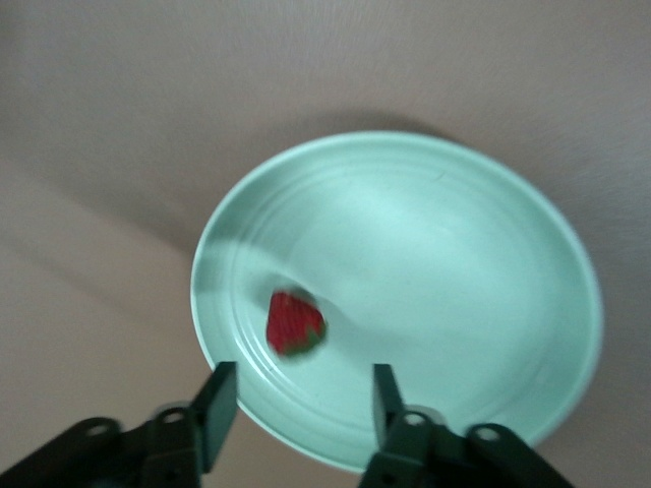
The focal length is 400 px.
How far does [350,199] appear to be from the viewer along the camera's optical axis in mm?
194

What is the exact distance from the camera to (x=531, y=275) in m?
0.187

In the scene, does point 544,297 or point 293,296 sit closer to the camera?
point 544,297

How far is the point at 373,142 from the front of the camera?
0.167 meters

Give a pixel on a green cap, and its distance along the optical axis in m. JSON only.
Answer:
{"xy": [312, 341], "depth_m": 0.213}

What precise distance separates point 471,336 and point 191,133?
183mm

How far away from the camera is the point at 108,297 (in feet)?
0.859

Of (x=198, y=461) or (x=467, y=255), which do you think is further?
(x=467, y=255)

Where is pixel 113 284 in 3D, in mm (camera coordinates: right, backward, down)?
(-141, -257, 23)

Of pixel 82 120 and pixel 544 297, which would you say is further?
pixel 82 120

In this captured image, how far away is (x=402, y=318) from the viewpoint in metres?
0.215

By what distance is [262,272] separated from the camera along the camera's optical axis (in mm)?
219

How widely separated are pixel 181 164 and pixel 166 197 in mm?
23

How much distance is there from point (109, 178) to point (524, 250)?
226 mm

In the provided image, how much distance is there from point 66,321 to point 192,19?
0.735ft

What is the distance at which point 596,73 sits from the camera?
0.521 feet

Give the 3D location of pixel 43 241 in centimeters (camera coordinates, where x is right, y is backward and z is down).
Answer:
(-18.6, -25.5, -0.5)

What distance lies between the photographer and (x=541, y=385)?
202 millimetres
